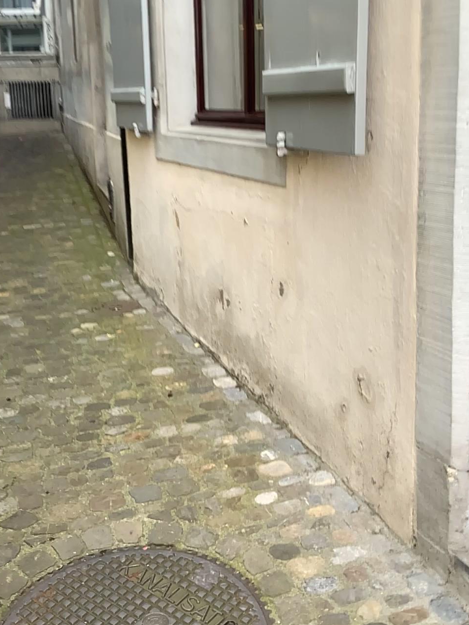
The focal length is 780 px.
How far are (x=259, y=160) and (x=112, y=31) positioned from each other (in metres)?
1.67

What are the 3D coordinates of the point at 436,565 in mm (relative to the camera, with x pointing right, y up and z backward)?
(543, -678, -2174)

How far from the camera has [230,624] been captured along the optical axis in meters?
2.01

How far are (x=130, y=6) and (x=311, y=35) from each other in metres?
1.91

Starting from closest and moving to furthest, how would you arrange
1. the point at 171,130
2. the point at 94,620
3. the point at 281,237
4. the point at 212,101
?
the point at 94,620
the point at 281,237
the point at 171,130
the point at 212,101

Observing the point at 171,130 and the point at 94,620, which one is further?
the point at 171,130

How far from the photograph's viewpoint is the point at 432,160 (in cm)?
185

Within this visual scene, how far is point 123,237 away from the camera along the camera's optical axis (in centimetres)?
492

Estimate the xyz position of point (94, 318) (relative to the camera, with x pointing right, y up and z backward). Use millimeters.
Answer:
(-707, -31, -3952)

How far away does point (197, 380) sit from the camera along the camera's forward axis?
327 centimetres

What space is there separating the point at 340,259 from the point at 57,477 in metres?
1.17

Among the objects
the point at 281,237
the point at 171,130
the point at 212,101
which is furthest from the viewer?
the point at 212,101

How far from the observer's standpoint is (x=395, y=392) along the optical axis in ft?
7.20

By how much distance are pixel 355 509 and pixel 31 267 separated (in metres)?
2.97

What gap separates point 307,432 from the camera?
2.77 metres

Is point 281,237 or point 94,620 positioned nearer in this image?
point 94,620

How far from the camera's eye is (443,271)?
74.6 inches

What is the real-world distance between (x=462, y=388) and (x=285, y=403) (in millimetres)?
1032

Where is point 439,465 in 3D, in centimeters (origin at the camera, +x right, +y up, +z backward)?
(53, -40, -208)

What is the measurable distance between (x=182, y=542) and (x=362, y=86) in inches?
53.9

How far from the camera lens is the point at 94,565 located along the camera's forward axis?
7.28 feet

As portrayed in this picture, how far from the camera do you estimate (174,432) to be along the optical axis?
2.87 metres

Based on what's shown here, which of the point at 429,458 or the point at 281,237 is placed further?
the point at 281,237
